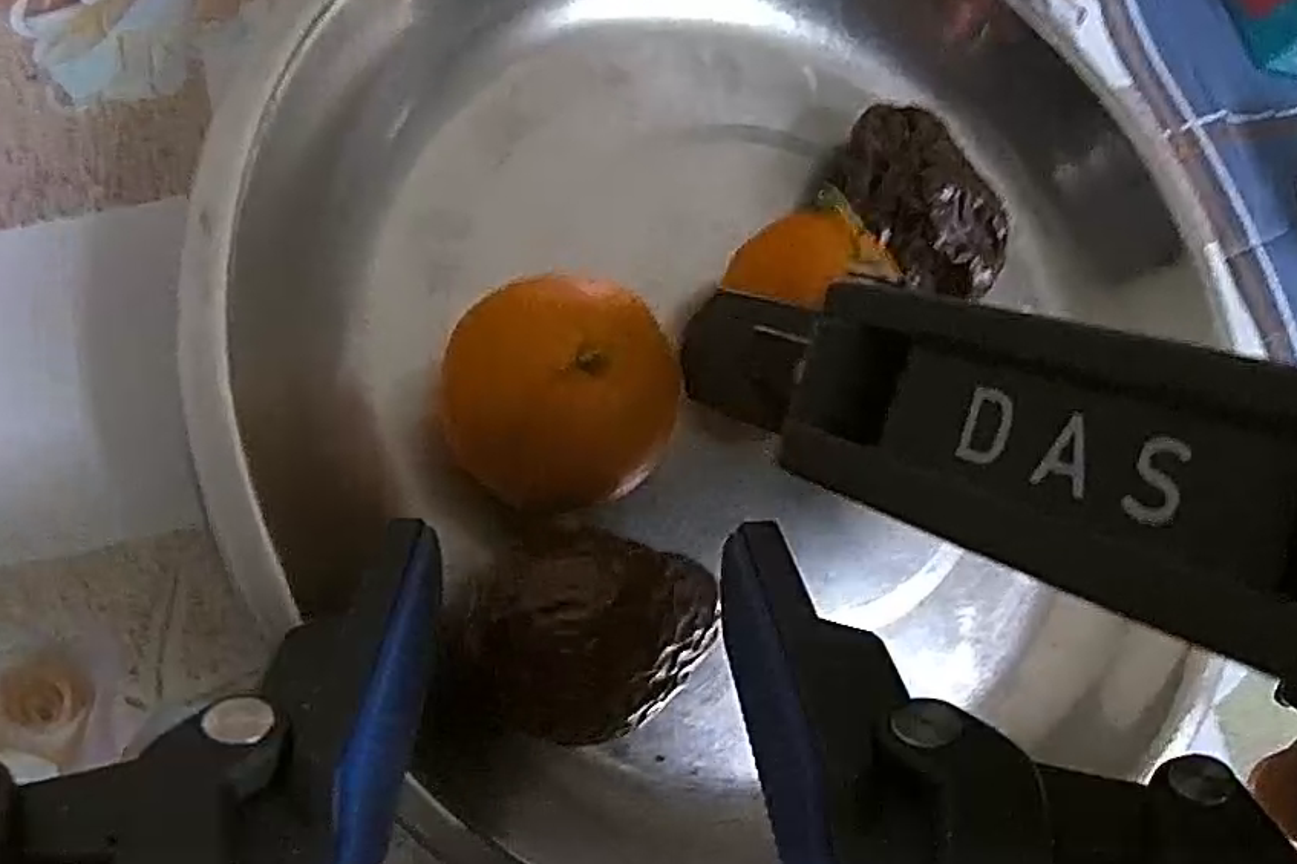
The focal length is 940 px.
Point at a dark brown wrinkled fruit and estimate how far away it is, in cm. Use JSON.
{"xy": [593, 625], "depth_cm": 12.7}
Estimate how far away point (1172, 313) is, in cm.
20.4
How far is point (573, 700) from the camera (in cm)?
12.8
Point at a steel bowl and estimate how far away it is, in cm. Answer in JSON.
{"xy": [601, 58], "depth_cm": 20.4}
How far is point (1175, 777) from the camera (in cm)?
6.4
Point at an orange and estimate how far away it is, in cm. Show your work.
Location: (558, 397)
Endpoints: (438, 394), (680, 394)
Apparent size = 680 − 438 = 242 px
Physical size ≈ 3.8 cm
Distance from the camera = focal length × physical size / apparent size = 940 × 3.8 / 242 = 14.8 cm
